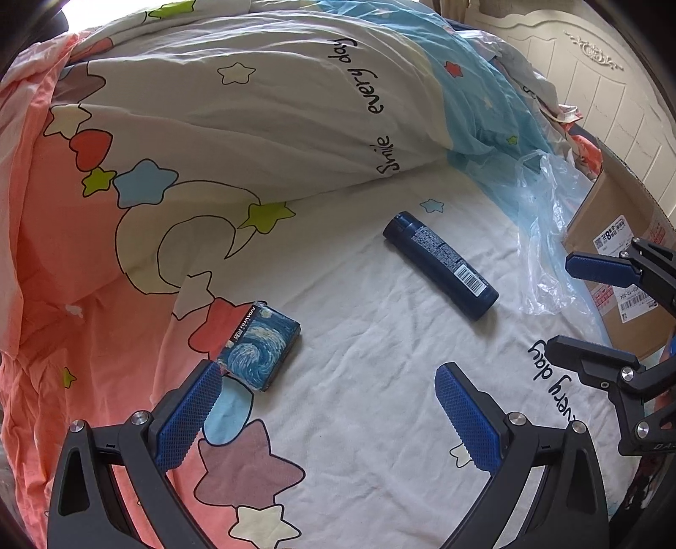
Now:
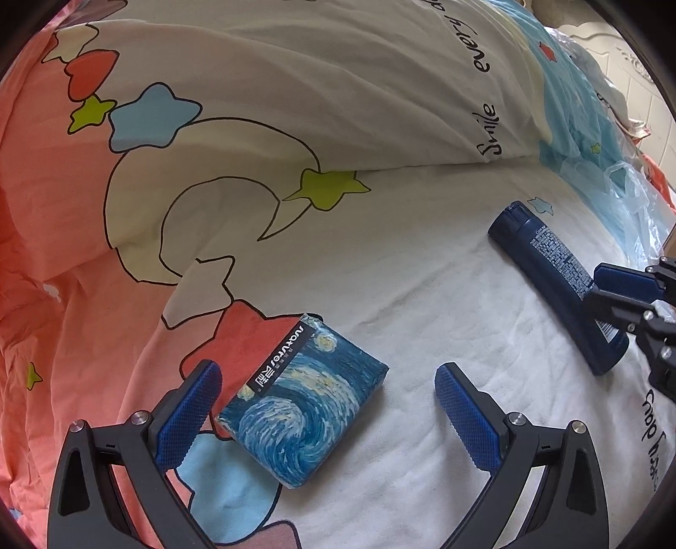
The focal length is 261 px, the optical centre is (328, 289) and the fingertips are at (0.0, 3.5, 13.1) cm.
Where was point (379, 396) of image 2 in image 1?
[297, 339]
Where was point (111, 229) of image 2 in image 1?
[122, 261]
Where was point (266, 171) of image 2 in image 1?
[224, 209]
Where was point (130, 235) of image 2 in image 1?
[136, 263]
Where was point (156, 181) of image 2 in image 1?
[151, 225]
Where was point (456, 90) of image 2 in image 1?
[352, 135]
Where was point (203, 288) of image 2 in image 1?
[194, 293]
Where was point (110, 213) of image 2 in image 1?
[119, 250]
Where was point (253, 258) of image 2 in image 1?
[223, 270]
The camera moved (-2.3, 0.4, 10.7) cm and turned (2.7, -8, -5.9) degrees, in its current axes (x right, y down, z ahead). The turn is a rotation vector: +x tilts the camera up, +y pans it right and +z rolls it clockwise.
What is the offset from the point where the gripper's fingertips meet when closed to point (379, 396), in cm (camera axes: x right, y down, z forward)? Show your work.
Same point in image 1: (297, 339)
Lens distortion: too large to triangulate
Estimated depth ≈ 11.2 cm
Right of the camera ≈ 2.4 cm
Down from the camera ≈ 5.0 cm
Offset = (right, down, depth) − fingertips = (2.4, 5.0, 11.2) − (0.0, 3.5, 13.1) = (2.4, 1.5, -1.9) cm
Between the fingers? maybe
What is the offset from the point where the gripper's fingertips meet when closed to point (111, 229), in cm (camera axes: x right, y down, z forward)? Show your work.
Same point in image 1: (122, 261)
Lens distortion: large, but it mostly cancels out here
Corrected for the turn = (122, 261) rotated by (-2.7, 8, 5.9) degrees = (179, 258)
Disparity in x = 179 − 111 = 68 px
Pixels from centre = 179 − 328 = -149 px
Depth = (focal length × move right − pixels from centre × move ahead) / disparity = (261 × (-2.3) − (-149) × 10.7) / 68 = (-600.3 − (-1594.3)) / 68 = 994 / 68 = 14.6 cm
Right of the camera ≈ -16.7 cm
Down from the camera ≈ -4.6 cm
Offset = (right, down, depth) − fingertips = (-16.7, -4.6, 14.6) − (0.0, 3.5, 13.1) = (-16.7, -8.1, 1.5) cm
Between the fingers? no
